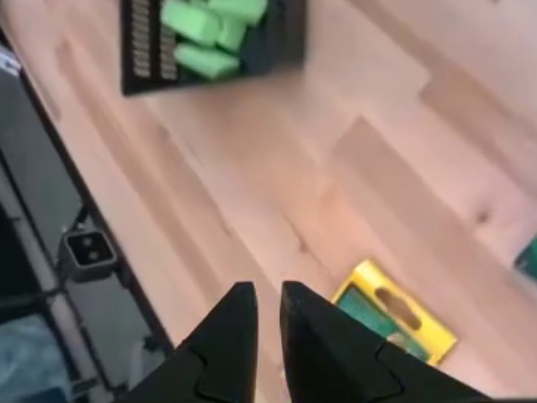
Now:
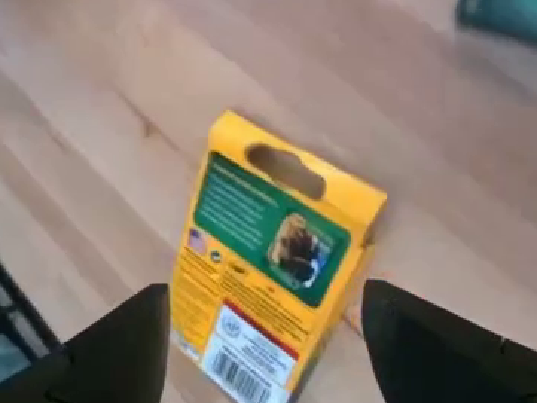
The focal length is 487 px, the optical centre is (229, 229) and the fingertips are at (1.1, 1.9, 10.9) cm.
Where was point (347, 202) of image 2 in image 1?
[433, 337]
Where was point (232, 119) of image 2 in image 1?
[370, 267]
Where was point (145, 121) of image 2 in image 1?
[302, 241]
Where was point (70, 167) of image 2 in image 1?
[230, 248]
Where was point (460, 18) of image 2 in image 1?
[515, 266]
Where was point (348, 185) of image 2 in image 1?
[435, 328]
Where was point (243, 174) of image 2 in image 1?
[369, 300]
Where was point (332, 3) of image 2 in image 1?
[445, 227]
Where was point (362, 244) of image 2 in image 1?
[437, 361]
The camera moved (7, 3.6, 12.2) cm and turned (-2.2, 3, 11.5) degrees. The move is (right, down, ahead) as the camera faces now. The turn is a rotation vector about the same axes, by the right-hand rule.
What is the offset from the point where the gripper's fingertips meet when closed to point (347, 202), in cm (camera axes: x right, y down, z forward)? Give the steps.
In image 1: (433, 337)
Lens distortion: small
Without the rotation = (433, 337) rotated by (2.2, -3, -11.5) degrees = (418, 277)
Shift in y = 277 - 202 = 75 px
Pixels from centre = 277 - 229 = 48 px
Depth = (focal length * move down - pixels from centre * move ahead) / shift = (487 * 3.6 - 48 * 12.2) / 75 = (1753.2 - 585.6) / 75 = 1167.6 / 75 = 15.6 cm
Right of the camera = (x - centre x) * depth / focal length = (347 - 229) * 15.6 / 487 = 3.8 cm
Down from the camera = (y - centre y) * depth / focal length = (202 - 229) * 15.6 / 487 = -0.9 cm
From the fingertips = (right, down, depth) - fingertips = (3.8, -0.9, 15.6) - (1.1, 1.9, 10.9) = (2.7, -2.8, 4.7) cm
Between the fingers? no
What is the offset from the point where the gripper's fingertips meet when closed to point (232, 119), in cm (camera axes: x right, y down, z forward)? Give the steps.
In image 1: (370, 267)
Lens distortion: small
Without the rotation = (370, 267) rotated by (2.2, -3, -11.5) degrees = (346, 222)
Shift in x = 346 - 232 = 114 px
Pixels from centre = 346 - 229 = 117 px
Depth = (focal length * move right - pixels from centre * move ahead) / shift = (487 * 7 - 117 * 12.2) / 114 = (3409 - 1427.4) / 114 = 1981.6 / 114 = 17.4 cm
Right of the camera = (x - centre x) * depth / focal length = (232 - 229) * 17.4 / 487 = 0.1 cm
Down from the camera = (y - centre y) * depth / focal length = (119 - 229) * 17.4 / 487 = -3.9 cm
From the fingertips = (right, down, depth) - fingertips = (0.1, -3.9, 17.4) - (1.1, 1.9, 10.9) = (-1.0, -5.8, 6.5) cm
Between the fingers? no
